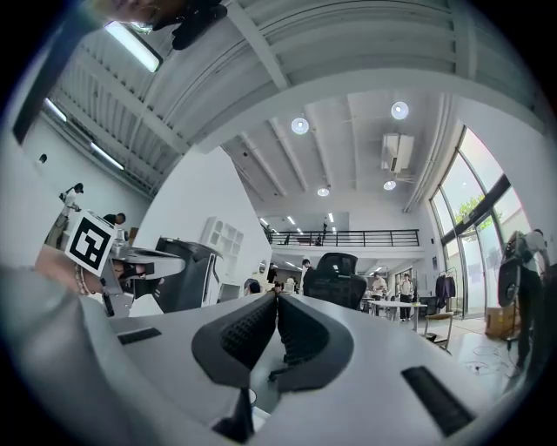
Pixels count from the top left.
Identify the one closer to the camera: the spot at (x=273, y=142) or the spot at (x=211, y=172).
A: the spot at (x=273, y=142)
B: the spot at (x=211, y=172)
B
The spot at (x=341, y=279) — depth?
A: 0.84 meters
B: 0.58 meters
A
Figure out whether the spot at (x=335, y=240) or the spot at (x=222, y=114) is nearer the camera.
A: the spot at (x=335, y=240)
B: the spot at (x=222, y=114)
B
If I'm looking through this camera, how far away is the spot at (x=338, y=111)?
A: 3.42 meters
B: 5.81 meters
A
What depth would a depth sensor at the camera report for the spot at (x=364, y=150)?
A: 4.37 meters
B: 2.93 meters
A
